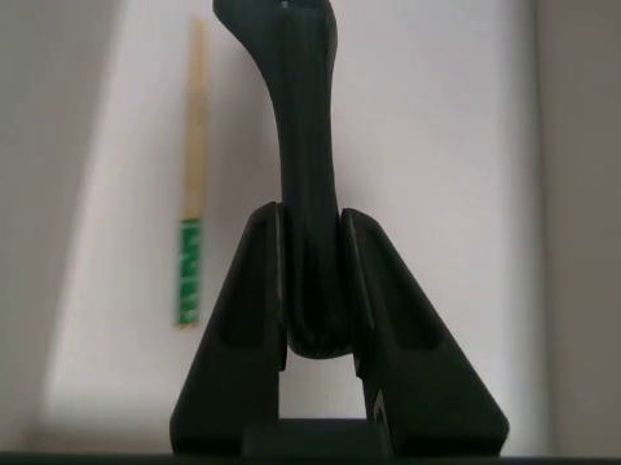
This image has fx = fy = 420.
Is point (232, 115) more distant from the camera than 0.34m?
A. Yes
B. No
B. No

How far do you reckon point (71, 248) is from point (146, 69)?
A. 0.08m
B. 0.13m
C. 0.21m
B. 0.13m

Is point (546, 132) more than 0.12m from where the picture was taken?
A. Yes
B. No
A. Yes

